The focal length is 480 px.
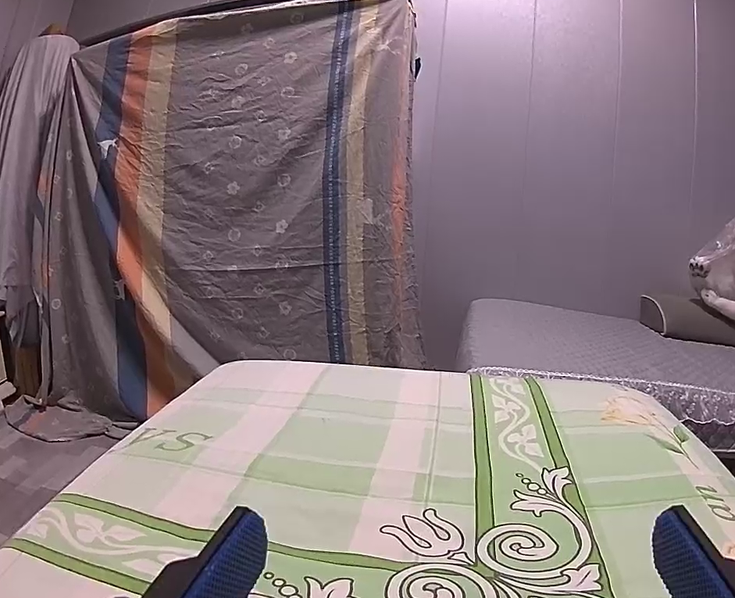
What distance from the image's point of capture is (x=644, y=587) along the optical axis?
25.6 cm

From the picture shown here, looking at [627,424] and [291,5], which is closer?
[627,424]

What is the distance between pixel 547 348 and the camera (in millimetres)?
1380

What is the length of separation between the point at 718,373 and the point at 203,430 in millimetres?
1439

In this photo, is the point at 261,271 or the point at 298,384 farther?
the point at 261,271

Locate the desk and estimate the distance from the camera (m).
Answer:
(322, 444), 0.505 m

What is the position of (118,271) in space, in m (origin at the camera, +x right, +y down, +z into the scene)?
(-1.007, -0.142, 1.747)

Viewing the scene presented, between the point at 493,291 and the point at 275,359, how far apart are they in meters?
0.999

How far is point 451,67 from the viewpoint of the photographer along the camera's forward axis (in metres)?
1.952

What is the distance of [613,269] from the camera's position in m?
1.956

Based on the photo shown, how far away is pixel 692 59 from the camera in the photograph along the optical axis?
171.7 centimetres

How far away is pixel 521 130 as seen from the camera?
1.941 meters

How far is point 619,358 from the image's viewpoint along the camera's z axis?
1302 millimetres

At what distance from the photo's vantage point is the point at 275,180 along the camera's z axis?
1.612m

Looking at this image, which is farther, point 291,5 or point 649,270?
point 649,270

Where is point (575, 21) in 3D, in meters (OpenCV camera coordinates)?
(0.864, -1.331, 1.808)

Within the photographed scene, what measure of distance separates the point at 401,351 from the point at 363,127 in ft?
2.581

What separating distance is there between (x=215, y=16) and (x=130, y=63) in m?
0.403
